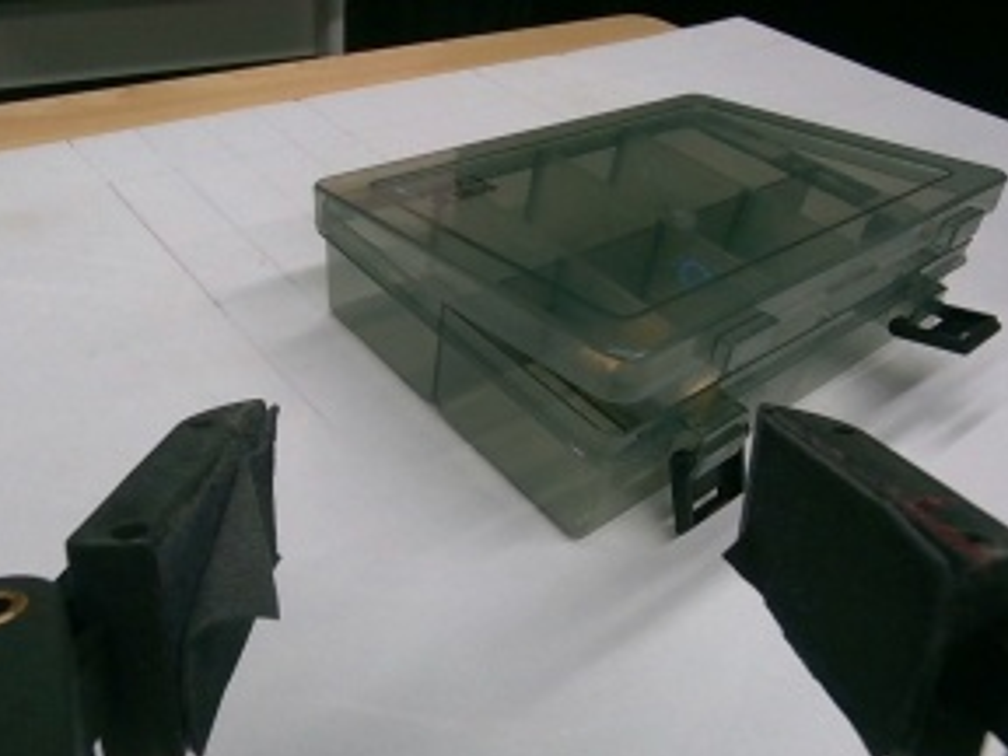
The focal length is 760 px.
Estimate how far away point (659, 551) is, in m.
0.207
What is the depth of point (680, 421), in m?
0.193
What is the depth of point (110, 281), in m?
0.272
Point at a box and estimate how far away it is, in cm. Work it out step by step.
Location: (673, 253)
Edge pixels: (401, 377), (963, 248)
Apparent size = √((963 − 401)² + (377 − 248)²) = 577 px
Actual size ≈ 20.1 cm
Depth = focal length × actual size ÷ apparent size = 760 × 20.1 ÷ 577 = 26.5 cm
